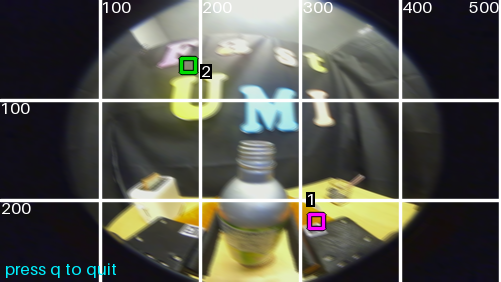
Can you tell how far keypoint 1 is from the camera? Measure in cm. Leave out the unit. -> 7.7
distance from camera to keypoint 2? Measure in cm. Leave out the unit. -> 54.7
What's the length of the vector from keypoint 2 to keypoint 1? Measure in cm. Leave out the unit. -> 89.8
